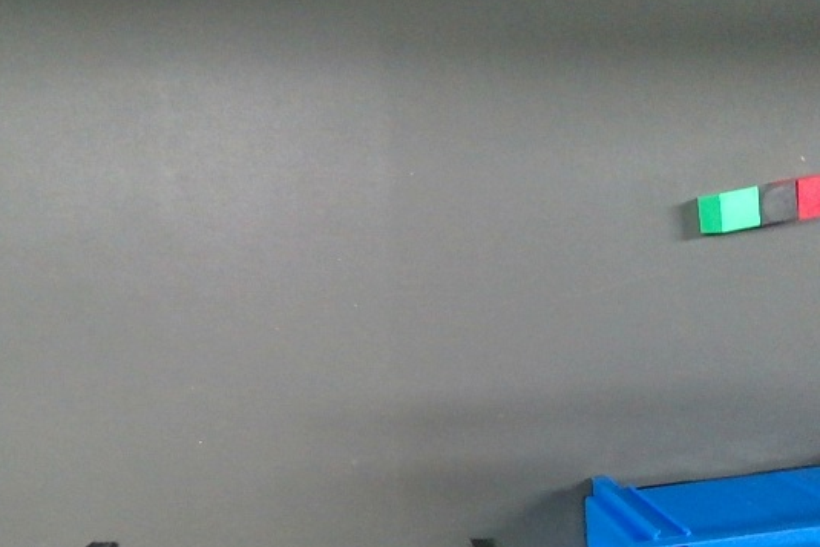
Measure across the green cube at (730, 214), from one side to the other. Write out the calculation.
Real span ≈ 3.5 cm
Edges: (726, 193), (733, 230)
Apparent span = √((733 − 726)² + (230 − 193)²) = 38 px
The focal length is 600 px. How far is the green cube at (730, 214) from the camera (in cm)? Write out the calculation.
Depth = focal length × real span / apparent span = 600 × 3.5 / 38 = 55.3 cm
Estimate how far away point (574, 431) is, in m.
0.605
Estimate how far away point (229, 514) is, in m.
0.620
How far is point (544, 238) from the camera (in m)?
0.576
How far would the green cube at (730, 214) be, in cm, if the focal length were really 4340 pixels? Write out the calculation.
Depth = focal length × real span / apparent span = 4340 × 3.5 / 38 = 399.7 cm
